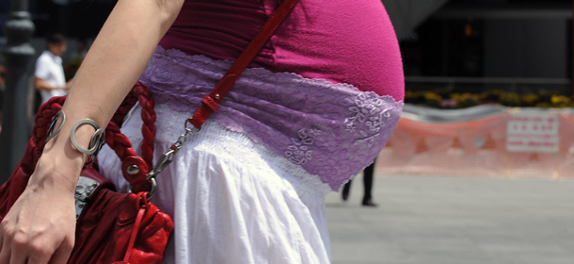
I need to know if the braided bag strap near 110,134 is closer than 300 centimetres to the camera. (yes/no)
yes

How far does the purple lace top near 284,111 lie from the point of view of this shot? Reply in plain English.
The distance from the camera to the purple lace top near 284,111 comes out to 132 centimetres.

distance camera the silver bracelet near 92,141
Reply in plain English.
Measured from the camera, the silver bracelet near 92,141 is 119 centimetres away.

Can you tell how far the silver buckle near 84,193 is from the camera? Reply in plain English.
Along the camera's viewing axis, the silver buckle near 84,193 is 128 centimetres out.

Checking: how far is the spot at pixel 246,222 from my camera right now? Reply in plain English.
The depth of the spot at pixel 246,222 is 128 centimetres.

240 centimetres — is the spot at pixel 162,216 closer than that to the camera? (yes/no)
yes

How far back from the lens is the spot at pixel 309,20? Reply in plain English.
The spot at pixel 309,20 is at a depth of 133 centimetres.

